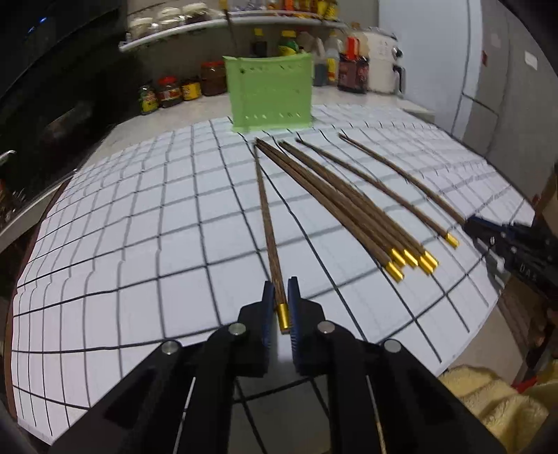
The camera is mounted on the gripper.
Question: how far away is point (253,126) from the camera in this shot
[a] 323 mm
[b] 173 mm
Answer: a

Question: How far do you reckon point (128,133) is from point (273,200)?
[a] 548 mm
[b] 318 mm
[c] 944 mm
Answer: a

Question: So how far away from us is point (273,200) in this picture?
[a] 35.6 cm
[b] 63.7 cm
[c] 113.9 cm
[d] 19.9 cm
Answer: d

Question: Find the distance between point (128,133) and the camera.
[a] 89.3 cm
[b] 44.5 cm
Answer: b

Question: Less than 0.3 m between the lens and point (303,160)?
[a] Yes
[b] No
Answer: a

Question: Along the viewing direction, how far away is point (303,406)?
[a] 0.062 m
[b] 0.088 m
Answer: b

